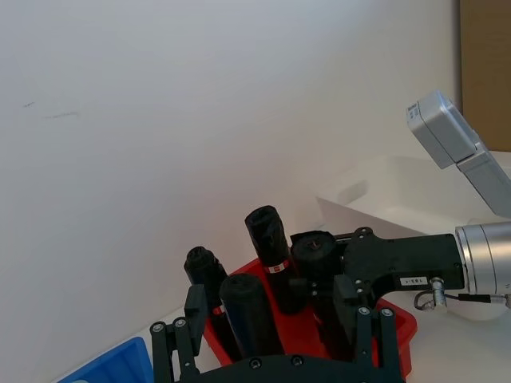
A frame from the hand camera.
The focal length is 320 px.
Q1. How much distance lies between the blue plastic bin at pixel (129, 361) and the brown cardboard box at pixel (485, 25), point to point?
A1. Approx. 923 millimetres

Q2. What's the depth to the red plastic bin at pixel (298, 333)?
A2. Approx. 420 millimetres

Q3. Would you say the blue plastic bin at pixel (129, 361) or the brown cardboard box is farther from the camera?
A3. The brown cardboard box

